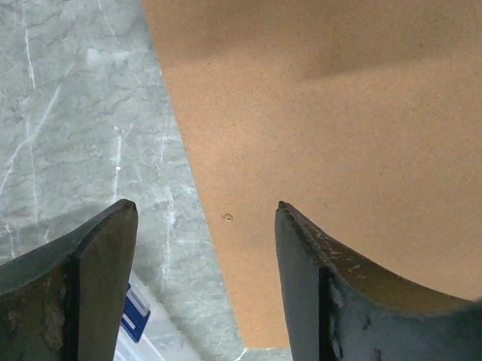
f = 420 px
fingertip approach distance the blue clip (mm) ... 5
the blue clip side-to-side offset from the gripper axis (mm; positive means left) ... 45
